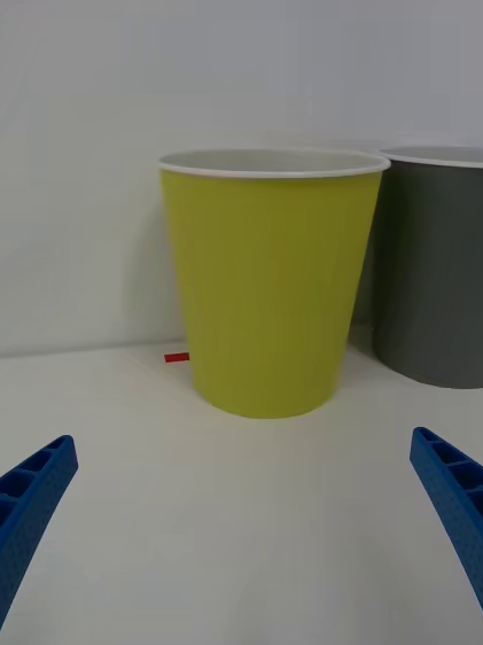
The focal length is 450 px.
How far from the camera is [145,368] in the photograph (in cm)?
51.4

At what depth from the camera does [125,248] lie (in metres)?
0.51

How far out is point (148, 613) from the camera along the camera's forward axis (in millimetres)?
266

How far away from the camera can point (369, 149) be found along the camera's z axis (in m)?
0.52

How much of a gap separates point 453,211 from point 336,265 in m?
0.12

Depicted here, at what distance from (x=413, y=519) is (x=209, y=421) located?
19.4cm

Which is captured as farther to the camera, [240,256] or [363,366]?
[363,366]

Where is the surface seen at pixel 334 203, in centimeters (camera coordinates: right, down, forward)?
(6.9, -8.8, 33.1)

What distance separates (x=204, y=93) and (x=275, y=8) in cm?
10.7

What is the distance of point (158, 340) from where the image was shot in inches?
22.38

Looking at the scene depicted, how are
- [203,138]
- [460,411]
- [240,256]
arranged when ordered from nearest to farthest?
[240,256] → [460,411] → [203,138]

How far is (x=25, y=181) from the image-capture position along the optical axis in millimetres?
461

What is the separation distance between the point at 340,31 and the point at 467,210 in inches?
9.35

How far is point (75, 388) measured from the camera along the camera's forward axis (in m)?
0.48

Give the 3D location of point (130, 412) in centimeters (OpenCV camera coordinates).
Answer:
(-10.9, 8.8, 44.3)

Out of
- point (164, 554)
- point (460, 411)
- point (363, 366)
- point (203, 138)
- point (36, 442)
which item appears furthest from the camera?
point (363, 366)

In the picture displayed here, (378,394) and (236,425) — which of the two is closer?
(236,425)

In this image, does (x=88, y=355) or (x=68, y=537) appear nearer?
(x=68, y=537)

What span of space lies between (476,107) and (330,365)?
0.36m

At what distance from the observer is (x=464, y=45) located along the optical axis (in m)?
0.49

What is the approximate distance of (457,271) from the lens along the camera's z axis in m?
0.41

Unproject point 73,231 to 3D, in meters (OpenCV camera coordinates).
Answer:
(-0.183, -0.100, 0.491)

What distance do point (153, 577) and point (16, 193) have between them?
38.7cm
